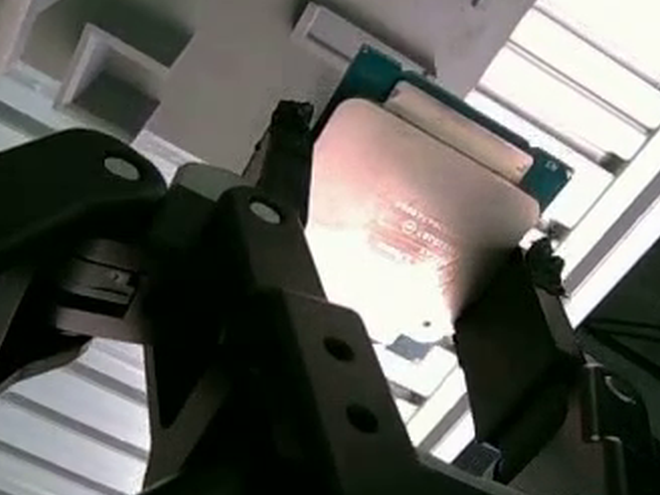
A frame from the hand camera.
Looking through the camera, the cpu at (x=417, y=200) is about 0.15 m away.
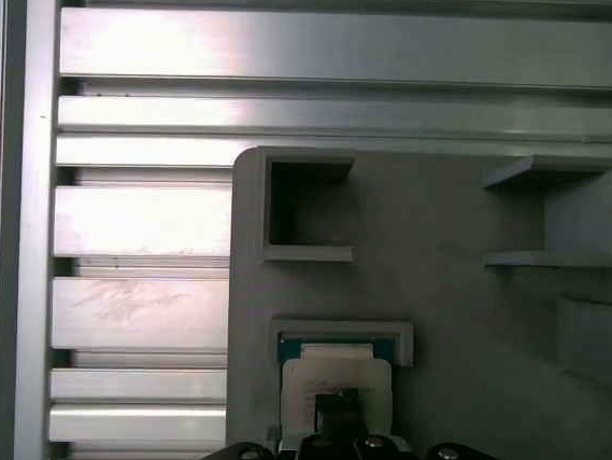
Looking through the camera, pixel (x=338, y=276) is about 0.18 m away.
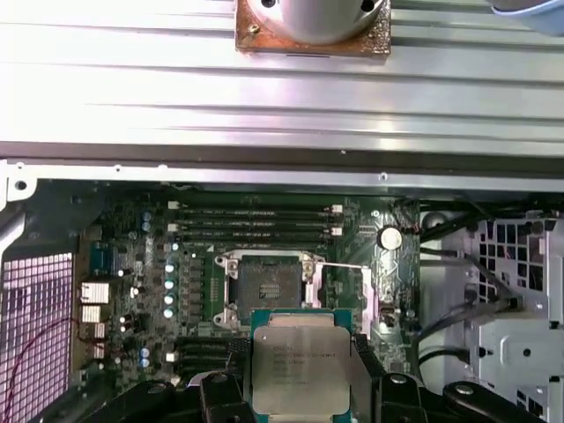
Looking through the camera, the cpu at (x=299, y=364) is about 0.15 m away.
